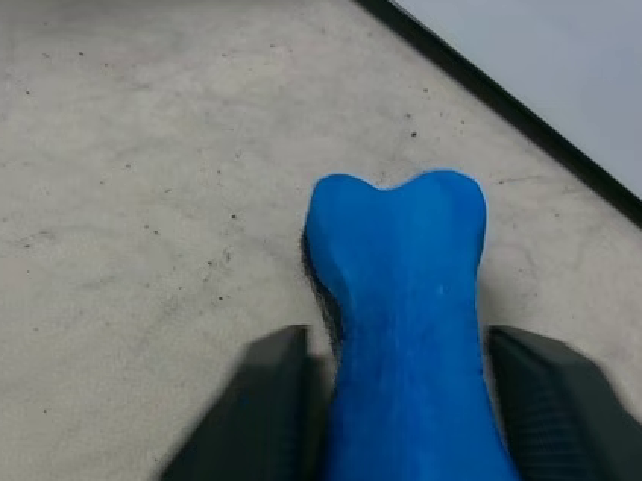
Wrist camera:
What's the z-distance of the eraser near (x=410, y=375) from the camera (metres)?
0.083 metres
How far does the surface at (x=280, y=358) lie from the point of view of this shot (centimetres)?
8.3 centimetres
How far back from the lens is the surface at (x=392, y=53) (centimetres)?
17.5 centimetres
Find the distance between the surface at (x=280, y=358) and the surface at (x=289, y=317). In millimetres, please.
35 millimetres
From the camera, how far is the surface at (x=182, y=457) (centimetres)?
6.7 centimetres
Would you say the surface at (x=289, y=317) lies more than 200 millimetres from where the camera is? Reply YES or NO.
NO
